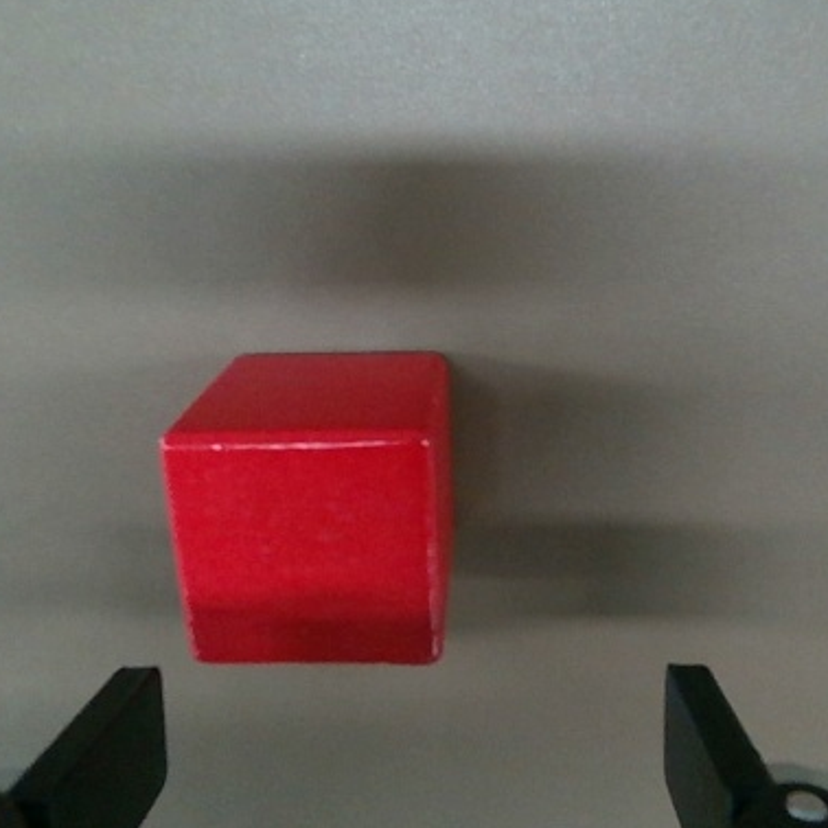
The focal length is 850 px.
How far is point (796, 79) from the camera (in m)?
0.18
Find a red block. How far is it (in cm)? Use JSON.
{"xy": [309, 465], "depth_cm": 15.2}
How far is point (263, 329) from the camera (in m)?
0.19
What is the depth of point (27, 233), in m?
0.19
